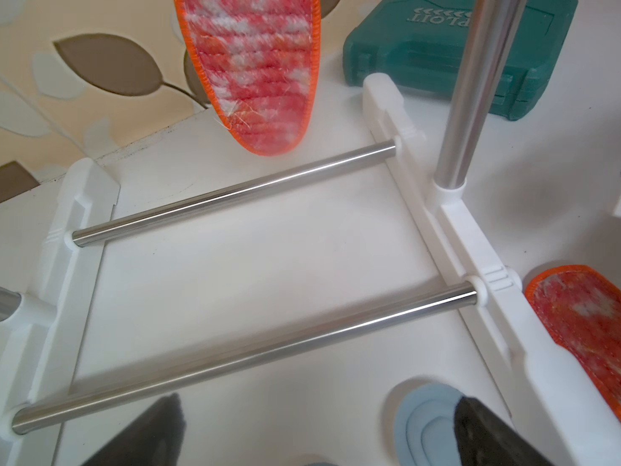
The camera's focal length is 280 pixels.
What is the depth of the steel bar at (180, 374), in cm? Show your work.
True size ≈ 34.2 cm
Endpoints: (12, 423), (474, 290)
Size in the image = √((474 - 12)² + (423 - 290)²) = 481 px
Distance = focal length · true size / size in the image = 280 · 34.2 / 481 = 19.9 cm
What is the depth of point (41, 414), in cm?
20.0
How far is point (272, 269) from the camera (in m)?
0.273
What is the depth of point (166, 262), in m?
0.297
